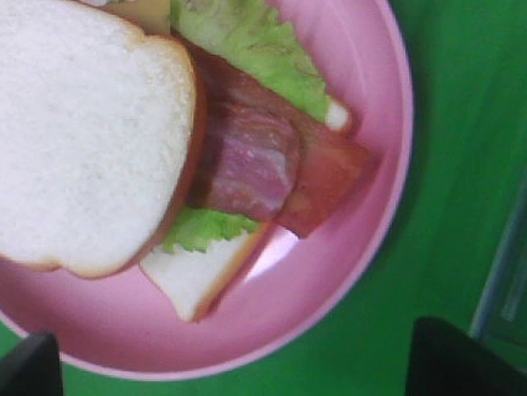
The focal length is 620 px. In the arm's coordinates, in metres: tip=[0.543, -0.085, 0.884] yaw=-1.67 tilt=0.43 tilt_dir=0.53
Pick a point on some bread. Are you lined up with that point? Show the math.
Bread: pixel (39, 135)
Spot straight below the gripper: (302, 281)
Error right in the image ≈ -0.096 m
Error up in the image ≈ 0.057 m
Image right, in the arm's axes = (cos(yaw), sin(yaw)) = (cos(-1.67), sin(-1.67)) = (-0.099, -0.995)
Image up, in the arm's axes = (-sin(yaw), cos(yaw)) = (0.995, -0.099)
Move = error right × image right + error up × image up = -0.096 × (-0.099, -0.995) + 0.057 × (0.995, -0.099) = (0.066, 0.090) m
Target = tip + move = (0.543, -0.085) + (0.066, 0.090) = (0.609, 0.005) m
Distance to move = √(0.066² + 0.090²) = 0.112 m
Lined up (within 0.02 m)? 0.112 ≥ 0.02, so no
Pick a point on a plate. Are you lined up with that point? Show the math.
Plate: pixel (115, 325)
Spot straight below the gripper: (302, 281)
Error right in the image ≈ -0.081 m
Error up in the image ≈ -0.023 m
Image right, in the arm's axes = (cos(yaw), sin(yaw)) = (cos(-1.67), sin(-1.67)) = (-0.099, -0.995)
Image up, in the arm's axes = (-sin(yaw), cos(yaw)) = (0.995, -0.099)
Move = error right × image right + error up × image up = -0.081 × (-0.099, -0.995) + (-0.023) × (0.995, -0.099) = (-0.015, 0.083) m
Target = tip + move = (0.543, -0.085) + (-0.015, 0.083) = (0.528, -0.002) m
Distance to move = √((-0.015)² + 0.083²) = 0.084 m
Lined up (within 0.02 m)? 0.084 ≥ 0.02, so no
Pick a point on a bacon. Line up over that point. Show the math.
Bacon: pixel (332, 160)
Spot straight below the gripper: (302, 281)
Error right in the image ≈ 0.012 m
Error up in the image ≈ 0.047 m
Image right, in the arm's axes = (cos(yaw), sin(yaw)) = (cos(-1.67), sin(-1.67)) = (-0.099, -0.995)
Image up, in the arm's axes = (-sin(yaw), cos(yaw)) = (0.995, -0.099)
Move = error right × image right + error up × image up = 0.012 × (-0.099, -0.995) + 0.047 × (0.995, -0.099) = (0.046, -0.017) m
Target = tip + move = (0.543, -0.085) + (0.046, -0.017) = (0.589, -0.102) m
Distance to move = √(0.046² + (-0.017)²) = 0.049 m
Lined up before moving (within 0.02 m)? 0.049 ≥ 0.02, so no
